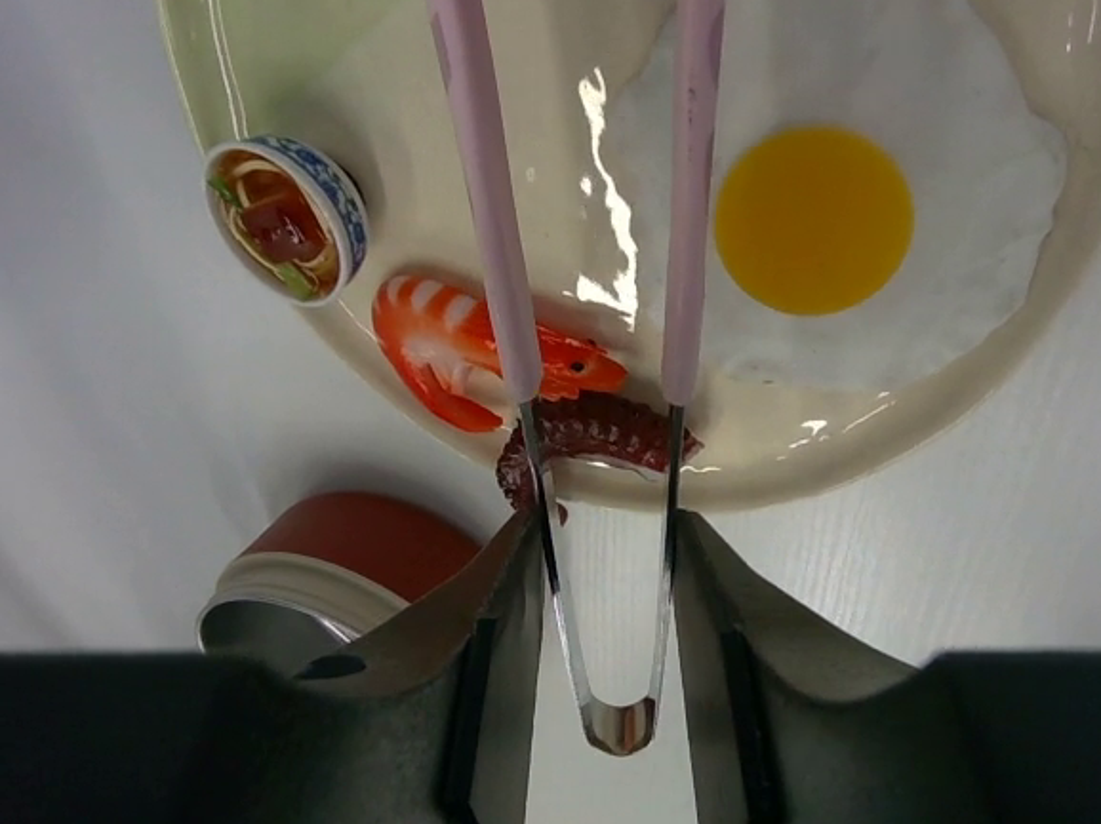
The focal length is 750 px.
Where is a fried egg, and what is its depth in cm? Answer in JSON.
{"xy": [858, 214], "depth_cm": 14.5}
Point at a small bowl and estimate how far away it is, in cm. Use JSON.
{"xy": [286, 215], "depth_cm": 17.4}
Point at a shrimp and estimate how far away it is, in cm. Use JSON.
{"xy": [467, 345], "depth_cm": 19.0}
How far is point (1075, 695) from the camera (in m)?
0.033
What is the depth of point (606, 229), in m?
0.172
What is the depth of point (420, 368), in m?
0.210
